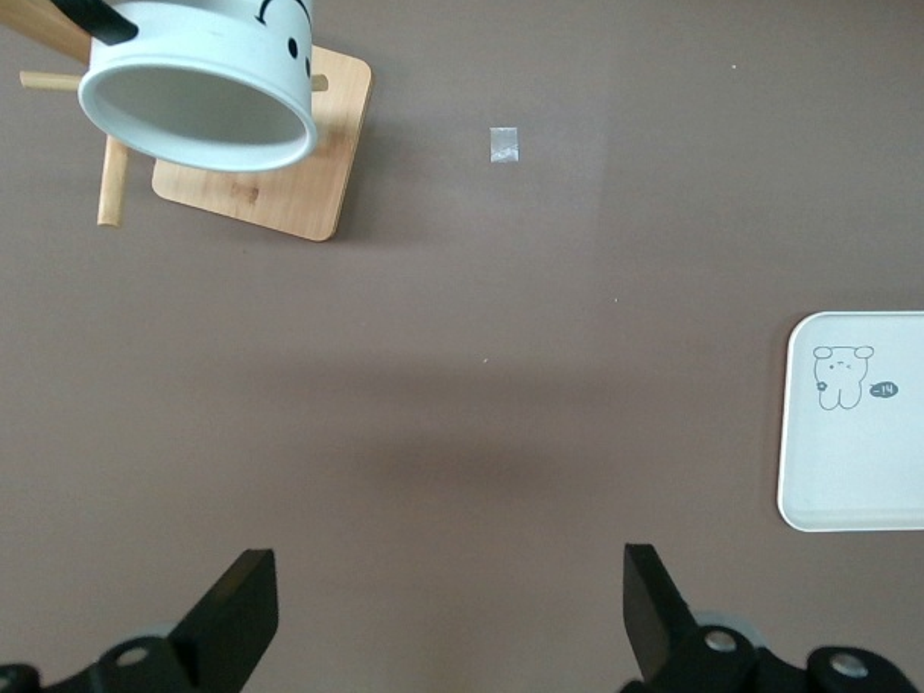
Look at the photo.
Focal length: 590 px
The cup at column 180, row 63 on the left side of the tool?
yes
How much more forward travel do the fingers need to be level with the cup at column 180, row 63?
7.2cm
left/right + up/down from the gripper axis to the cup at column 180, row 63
10.8cm to the left; 16.0cm up
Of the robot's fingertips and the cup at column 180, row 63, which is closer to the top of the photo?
the cup at column 180, row 63
